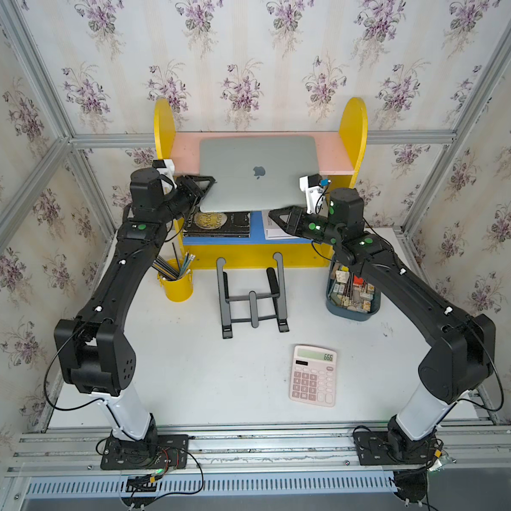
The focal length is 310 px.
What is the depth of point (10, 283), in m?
0.753
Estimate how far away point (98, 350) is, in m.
0.455
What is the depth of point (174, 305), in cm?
101.2
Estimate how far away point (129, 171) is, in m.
1.074
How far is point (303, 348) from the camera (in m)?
0.888
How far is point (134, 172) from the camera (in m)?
0.619
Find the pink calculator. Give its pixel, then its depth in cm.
(316, 363), 86.5 cm
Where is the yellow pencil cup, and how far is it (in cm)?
(180, 290), 100.8 cm
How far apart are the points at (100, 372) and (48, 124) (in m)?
0.776
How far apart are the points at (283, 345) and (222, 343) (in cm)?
18.3
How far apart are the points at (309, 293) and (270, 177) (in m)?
0.439
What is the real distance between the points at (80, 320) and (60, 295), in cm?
59.1
